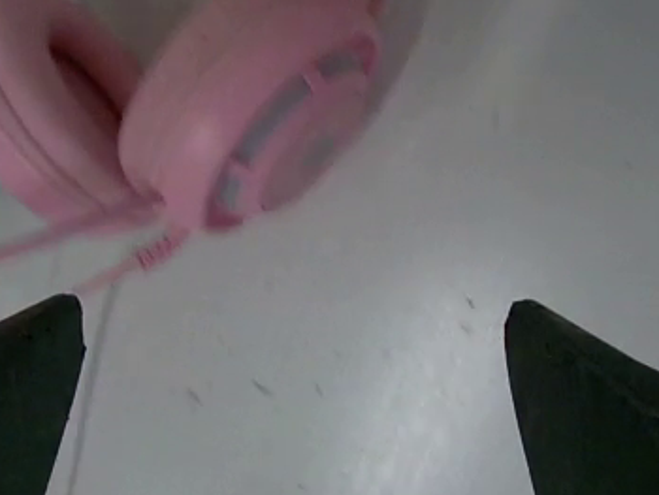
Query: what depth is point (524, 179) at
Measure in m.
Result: about 0.287 m
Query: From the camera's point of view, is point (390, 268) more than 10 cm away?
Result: yes
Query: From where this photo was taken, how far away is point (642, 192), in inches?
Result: about 10.7 in
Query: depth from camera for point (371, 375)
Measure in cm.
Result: about 32.5 cm
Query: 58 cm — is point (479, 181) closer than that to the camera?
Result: yes
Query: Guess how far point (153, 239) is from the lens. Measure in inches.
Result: about 13.8 in
